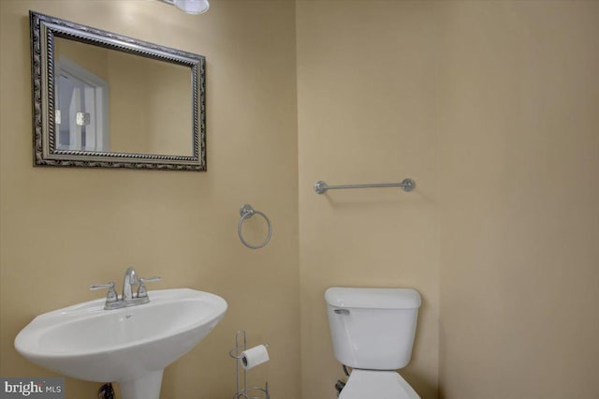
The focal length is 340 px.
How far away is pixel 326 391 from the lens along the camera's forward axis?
6.06 ft

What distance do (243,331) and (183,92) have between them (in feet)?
3.86

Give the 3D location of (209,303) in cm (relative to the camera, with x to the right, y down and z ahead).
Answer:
(-35, 40, 130)

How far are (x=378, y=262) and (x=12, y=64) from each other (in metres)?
1.69

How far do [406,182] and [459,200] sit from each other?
279mm

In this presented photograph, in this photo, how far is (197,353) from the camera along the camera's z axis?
1539 millimetres

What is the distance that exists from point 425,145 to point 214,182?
1058mm

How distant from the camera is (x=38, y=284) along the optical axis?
1.16m

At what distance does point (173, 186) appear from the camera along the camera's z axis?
1.47m

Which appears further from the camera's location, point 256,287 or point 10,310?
point 256,287

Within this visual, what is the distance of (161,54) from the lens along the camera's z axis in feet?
4.67

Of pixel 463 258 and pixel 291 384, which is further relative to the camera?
pixel 291 384

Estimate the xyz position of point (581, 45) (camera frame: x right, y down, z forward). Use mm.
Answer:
(657, -358, 782)

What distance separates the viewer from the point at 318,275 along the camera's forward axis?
1.86 metres

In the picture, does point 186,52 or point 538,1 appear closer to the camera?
point 538,1

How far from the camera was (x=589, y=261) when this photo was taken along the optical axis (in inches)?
30.0

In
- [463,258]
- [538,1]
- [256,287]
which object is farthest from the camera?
[256,287]

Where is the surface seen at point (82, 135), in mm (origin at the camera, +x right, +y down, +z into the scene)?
(-801, -237, 1242)

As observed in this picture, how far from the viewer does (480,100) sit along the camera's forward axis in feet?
4.22

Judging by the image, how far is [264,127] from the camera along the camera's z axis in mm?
1770

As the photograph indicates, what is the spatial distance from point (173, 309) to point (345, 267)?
0.89 meters

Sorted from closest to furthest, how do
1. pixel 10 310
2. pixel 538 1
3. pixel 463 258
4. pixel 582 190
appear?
1. pixel 582 190
2. pixel 538 1
3. pixel 10 310
4. pixel 463 258

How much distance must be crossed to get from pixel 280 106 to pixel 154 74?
648mm
